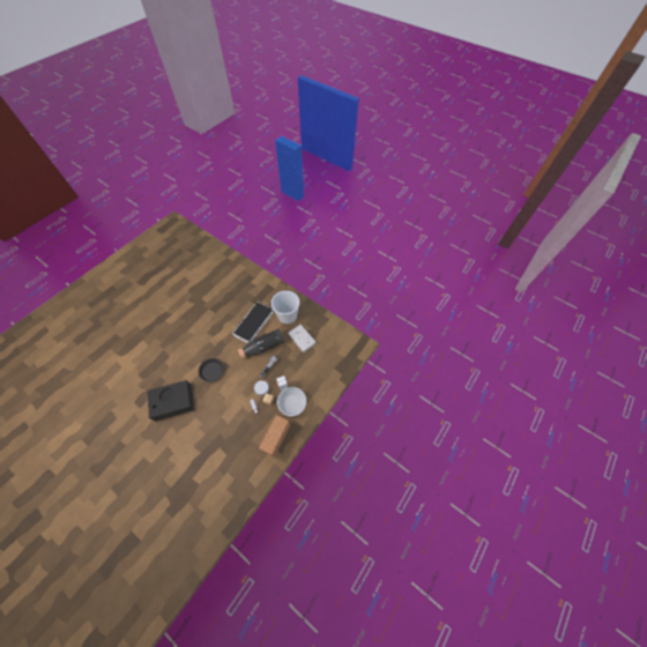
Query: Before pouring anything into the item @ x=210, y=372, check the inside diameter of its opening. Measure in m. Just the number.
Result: 0.07
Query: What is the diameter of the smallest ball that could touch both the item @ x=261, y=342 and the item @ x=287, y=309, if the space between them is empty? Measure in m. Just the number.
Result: 0.03
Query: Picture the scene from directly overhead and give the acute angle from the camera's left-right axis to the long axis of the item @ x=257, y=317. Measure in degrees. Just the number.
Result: 61
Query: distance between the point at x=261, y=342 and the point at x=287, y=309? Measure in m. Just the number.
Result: 0.17
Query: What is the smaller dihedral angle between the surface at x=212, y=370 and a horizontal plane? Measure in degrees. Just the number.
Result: 0
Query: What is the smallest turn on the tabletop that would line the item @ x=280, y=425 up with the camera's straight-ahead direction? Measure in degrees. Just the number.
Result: 24
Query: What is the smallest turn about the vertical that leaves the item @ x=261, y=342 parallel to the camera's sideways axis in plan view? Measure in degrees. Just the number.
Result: 28
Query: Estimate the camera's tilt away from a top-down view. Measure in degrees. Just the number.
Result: 29
